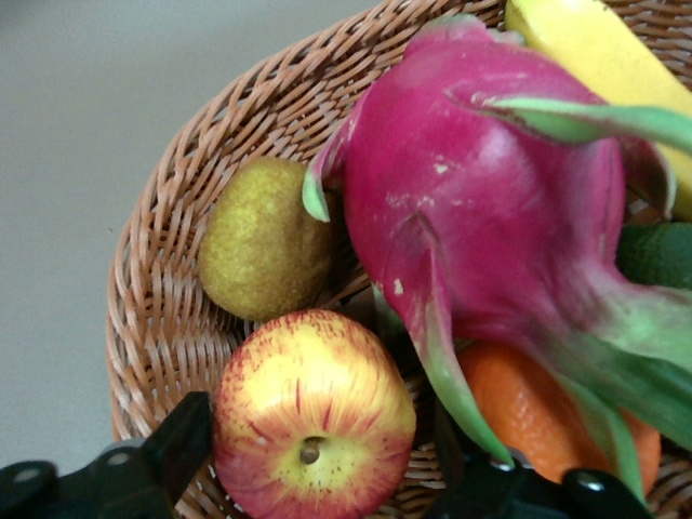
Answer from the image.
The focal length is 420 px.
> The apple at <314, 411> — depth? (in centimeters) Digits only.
12.4
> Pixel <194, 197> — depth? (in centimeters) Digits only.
17.1
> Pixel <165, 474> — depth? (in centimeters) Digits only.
11.5
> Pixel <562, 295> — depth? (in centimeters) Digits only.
11.4
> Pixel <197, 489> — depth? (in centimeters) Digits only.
14.4
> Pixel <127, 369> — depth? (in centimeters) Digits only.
14.8
